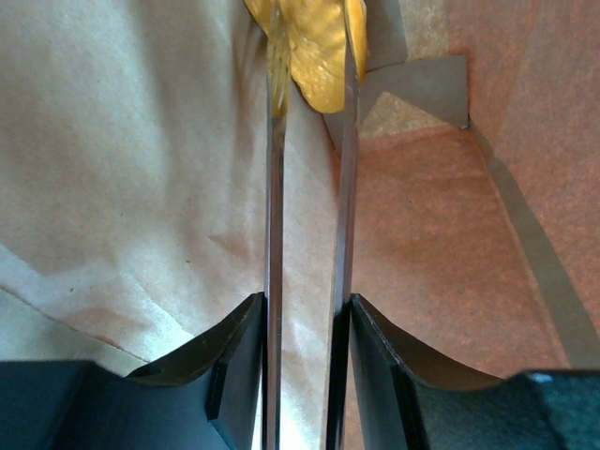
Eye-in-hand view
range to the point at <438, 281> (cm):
20
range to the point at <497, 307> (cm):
18
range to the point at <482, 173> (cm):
23
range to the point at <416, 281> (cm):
20
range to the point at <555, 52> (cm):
17
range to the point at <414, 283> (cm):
20
